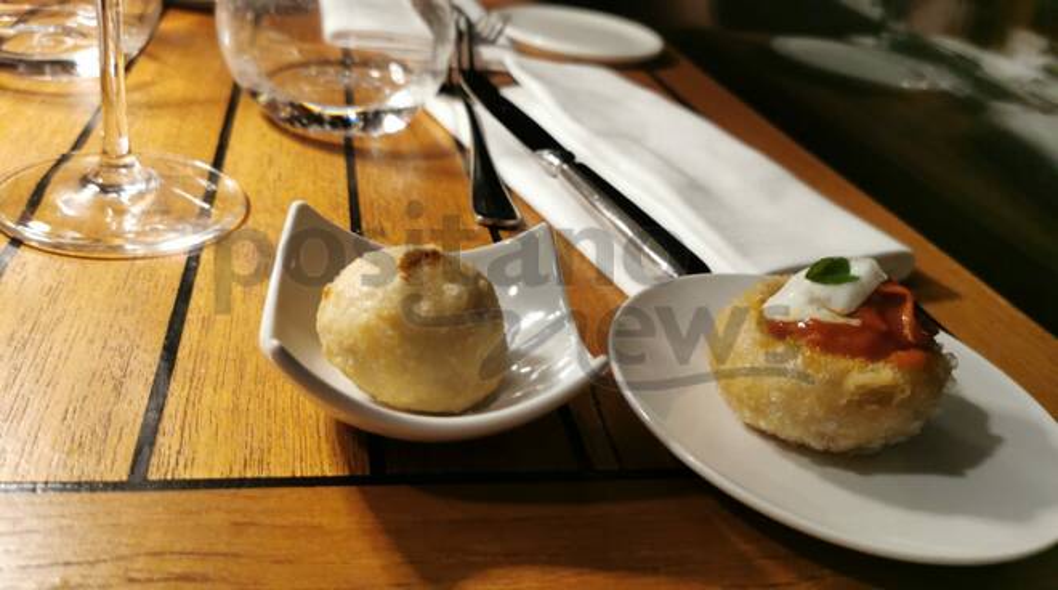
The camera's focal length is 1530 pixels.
* **estimated width of the golden fried pastry at (832, 367):** 6.4 cm
* **farther from viewpoint the golden fried pastry at (832, 367) vs the silver fork at (480, 156):** The silver fork
* **the knife at (589, 185) vs the small white plate at (520, 302) nearer camera:** The small white plate
